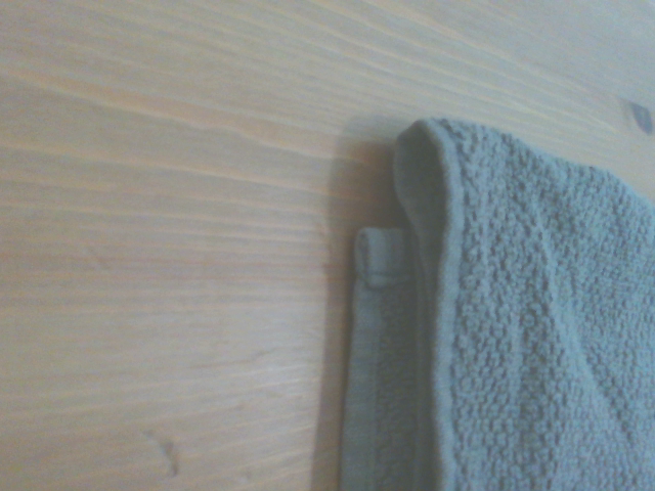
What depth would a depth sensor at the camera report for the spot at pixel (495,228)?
I'd estimate 0.175 m.
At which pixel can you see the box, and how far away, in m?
I'd need a view that shows the box, and this one doesn't.
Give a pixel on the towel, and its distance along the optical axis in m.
(511,337), 0.174 m
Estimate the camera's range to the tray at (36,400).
I can't spot any tray.
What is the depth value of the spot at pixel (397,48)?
0.194 m or so.
